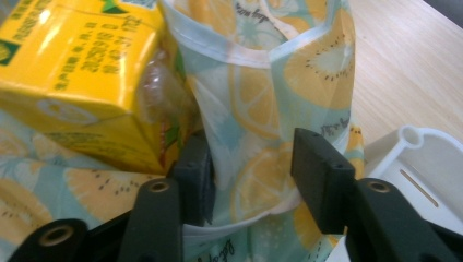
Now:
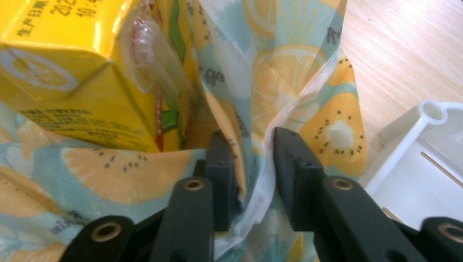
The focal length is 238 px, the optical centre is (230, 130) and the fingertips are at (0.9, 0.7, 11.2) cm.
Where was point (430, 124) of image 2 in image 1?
[407, 148]
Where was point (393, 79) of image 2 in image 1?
[381, 98]
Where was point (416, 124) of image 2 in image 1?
[395, 147]
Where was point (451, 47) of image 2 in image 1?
[439, 69]
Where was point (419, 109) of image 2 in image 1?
[399, 133]
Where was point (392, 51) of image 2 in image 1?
[383, 71]
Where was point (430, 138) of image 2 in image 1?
[409, 157]
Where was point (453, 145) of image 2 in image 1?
[429, 165]
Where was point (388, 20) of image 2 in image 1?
[382, 39]
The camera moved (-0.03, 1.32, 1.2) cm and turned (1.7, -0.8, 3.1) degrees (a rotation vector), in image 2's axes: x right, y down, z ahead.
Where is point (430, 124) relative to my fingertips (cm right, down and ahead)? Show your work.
Match in image 1: (407, 148)
Lens distortion: small
With the camera's turn undone = (407, 148) rotated by (-1.7, 0.8, -3.1) degrees = (414, 146)
Disparity in y = 146 - 124 = 22 px
Pixels from centre = 146 - 130 = 16 px
Depth = (focal length * move down - pixels from centre * move ahead) / disparity = (238 * 1.32 - 16 * 1.2) / 22 = (314.16 - 19.2) / 22 = 294.96 / 22 = 13.4 cm
Right of the camera = (x - centre x) * depth / focal length = (430 - 230) * 13.4 / 238 = 11.3 cm
Down from the camera = (y - centre y) * depth / focal length = (124 - 130) * 13.4 / 238 = -0.3 cm
Offset = (right, down, depth) - fingertips = (11.3, -0.3, 13.4) - (0.9, 0.7, 11.2) = (10.4, -1.0, 2.2) cm
Between the fingers? no
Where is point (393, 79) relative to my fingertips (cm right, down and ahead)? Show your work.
Match in image 1: (381, 98)
Lens distortion: small
With the camera's turn undone = (381, 98) rotated by (-1.7, 0.8, -3.1) degrees = (383, 97)
Disparity in y = 97 - 79 = 18 px
Pixels from centre = 97 - 130 = -33 px
Depth = (focal length * move down - pixels from centre * move ahead) / disparity = (238 * 1.32 - (-33) * 1.2) / 18 = (314.16 - (-39.6)) / 18 = 353.76 / 18 = 19.7 cm
Right of the camera = (x - centre x) * depth / focal length = (393 - 230) * 19.7 / 238 = 13.5 cm
Down from the camera = (y - centre y) * depth / focal length = (79 - 130) * 19.7 / 238 = -4.2 cm
Offset = (right, down, depth) - fingertips = (13.5, -4.2, 19.7) - (0.9, 0.7, 11.2) = (12.6, -4.9, 8.5) cm
Between the fingers? no
